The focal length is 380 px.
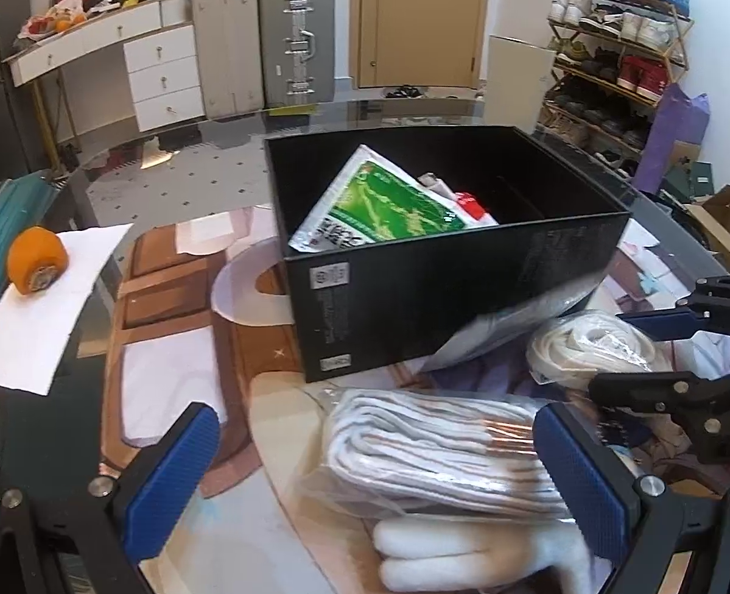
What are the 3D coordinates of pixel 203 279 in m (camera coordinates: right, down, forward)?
(-0.102, -0.011, 0.222)

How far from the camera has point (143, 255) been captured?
240 mm

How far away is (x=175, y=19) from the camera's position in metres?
1.167

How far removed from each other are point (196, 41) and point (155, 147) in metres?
1.358

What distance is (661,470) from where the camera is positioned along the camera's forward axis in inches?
5.08

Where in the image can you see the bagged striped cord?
[429,446]

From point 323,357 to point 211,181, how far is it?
24.9cm

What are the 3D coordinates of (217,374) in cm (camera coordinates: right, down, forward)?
(-7.3, 3.8, 17.4)

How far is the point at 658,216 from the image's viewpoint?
0.316 metres

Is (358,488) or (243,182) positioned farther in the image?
(243,182)

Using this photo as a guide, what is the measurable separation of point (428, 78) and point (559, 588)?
8.711 ft

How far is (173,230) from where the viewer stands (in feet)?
0.860

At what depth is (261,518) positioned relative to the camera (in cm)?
12.5

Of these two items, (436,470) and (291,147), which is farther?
(291,147)

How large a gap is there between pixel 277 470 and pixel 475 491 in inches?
3.18

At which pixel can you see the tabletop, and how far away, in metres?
[167, 379], 0.169 metres

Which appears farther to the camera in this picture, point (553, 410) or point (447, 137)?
point (447, 137)

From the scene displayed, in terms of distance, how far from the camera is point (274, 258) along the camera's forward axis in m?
0.238

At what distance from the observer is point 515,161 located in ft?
0.787
